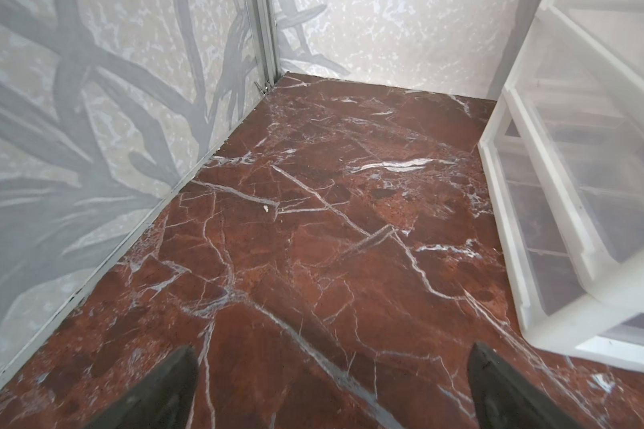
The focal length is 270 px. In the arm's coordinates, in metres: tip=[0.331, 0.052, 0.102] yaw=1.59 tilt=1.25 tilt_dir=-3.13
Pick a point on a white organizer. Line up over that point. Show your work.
White organizer: pixel (577, 229)
Where the gripper would land: (331, 412)
Gap right in the image ≈ 0.144 m
Gap up in the image ≈ 0.069 m
Image right, in the arm's axes = (cos(yaw), sin(yaw)) = (cos(1.59), sin(1.59)) = (-0.019, 1.000)
Image up, in the arm's axes = (-sin(yaw), cos(yaw)) = (-1.000, -0.019)
Move = gap right × image right + gap up × image up = 0.144 × (-0.019, 1.000) + 0.069 × (-1.000, -0.019) = (-0.072, 0.143) m
Target = tip + move = (0.331, 0.052) + (-0.072, 0.143) = (0.259, 0.195) m
Distance to move = √((-0.072)² + 0.143²) = 0.160 m
Lined up to begin with (within 0.02 m)? 0.160 ≥ 0.02, so no
